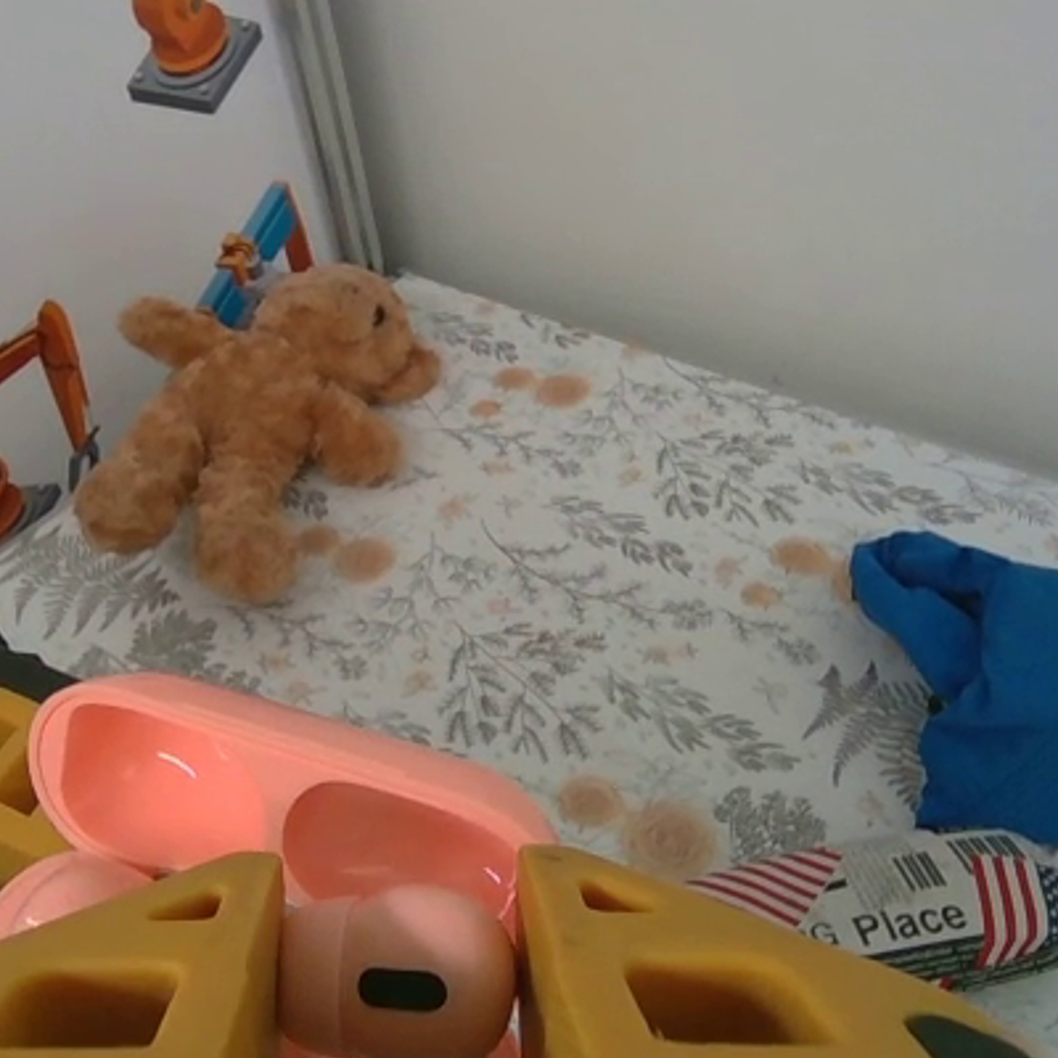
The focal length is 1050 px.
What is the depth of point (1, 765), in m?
0.139
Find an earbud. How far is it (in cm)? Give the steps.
Pixel: (392, 977)
Opposite edges: (333, 1057), (484, 913)
Apparent size = √((484 - 333)² + (1057 - 913)²) = 209 px
True size ≈ 1.7 cm
Distance from the camera = focal length · true size / apparent size = 1050 · 1.7 / 209 = 8.5 cm
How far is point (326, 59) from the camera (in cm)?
84.6
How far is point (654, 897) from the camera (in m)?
0.081
